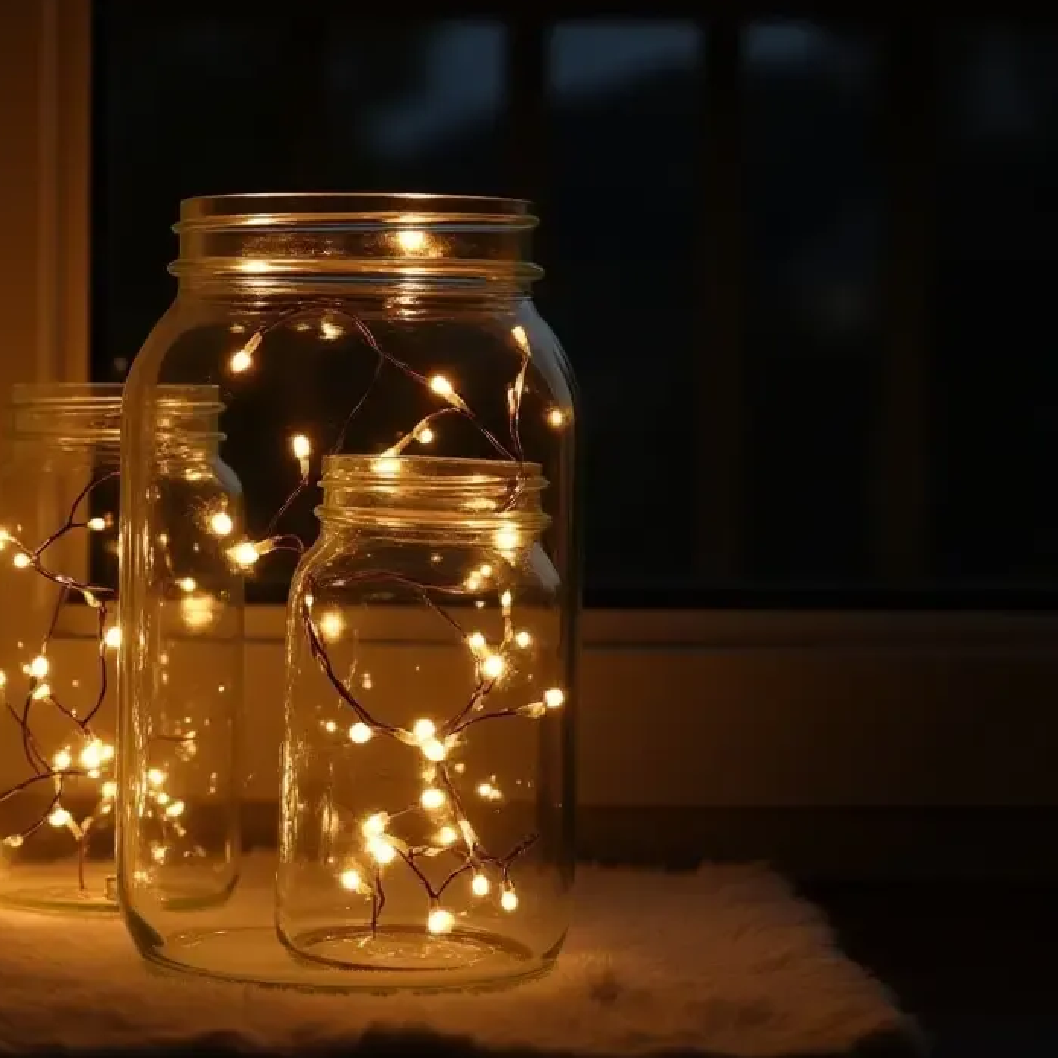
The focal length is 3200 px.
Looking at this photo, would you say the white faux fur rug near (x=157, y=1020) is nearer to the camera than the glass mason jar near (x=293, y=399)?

yes

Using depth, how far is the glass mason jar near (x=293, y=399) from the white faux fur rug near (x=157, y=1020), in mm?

The distance separating the glass mason jar near (x=293, y=399) and the white faux fur rug near (x=157, y=1020) is roughly 166 mm.

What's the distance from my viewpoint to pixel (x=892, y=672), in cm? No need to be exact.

From the lens, pixel (x=892, y=672) is about 81 cm away.

